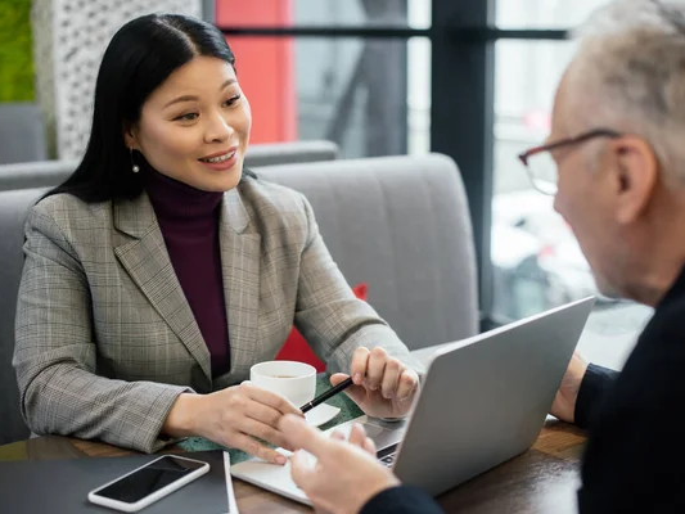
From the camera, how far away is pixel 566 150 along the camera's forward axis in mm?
934

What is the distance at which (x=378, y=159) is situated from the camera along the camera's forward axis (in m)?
2.59

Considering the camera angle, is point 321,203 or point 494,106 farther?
point 494,106

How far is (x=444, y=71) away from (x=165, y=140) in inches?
79.1

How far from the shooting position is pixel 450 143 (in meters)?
3.56

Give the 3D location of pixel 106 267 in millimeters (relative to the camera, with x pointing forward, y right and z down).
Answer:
(1607, -373, 17)

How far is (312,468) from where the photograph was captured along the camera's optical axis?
102 cm

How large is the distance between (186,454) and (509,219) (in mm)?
2487

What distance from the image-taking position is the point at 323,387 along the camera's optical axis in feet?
5.07

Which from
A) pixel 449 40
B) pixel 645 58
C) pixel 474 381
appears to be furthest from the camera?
pixel 449 40

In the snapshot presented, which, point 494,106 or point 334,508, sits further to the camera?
point 494,106

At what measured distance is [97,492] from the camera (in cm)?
112

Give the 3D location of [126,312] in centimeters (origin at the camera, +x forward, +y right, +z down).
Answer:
(161, -34, 9)

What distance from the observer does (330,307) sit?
180 cm

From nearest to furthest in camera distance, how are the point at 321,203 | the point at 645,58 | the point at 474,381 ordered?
the point at 645,58 → the point at 474,381 → the point at 321,203

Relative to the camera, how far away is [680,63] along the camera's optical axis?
33.3 inches

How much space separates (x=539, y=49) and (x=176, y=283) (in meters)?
2.02

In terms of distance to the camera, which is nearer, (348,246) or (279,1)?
(348,246)

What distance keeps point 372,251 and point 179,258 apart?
828 mm

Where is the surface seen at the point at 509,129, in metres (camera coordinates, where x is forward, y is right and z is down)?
(3.50, 0.57, -0.44)

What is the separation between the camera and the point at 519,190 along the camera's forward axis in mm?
3556

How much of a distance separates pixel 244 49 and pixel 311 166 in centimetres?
235

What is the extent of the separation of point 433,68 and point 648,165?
8.95ft
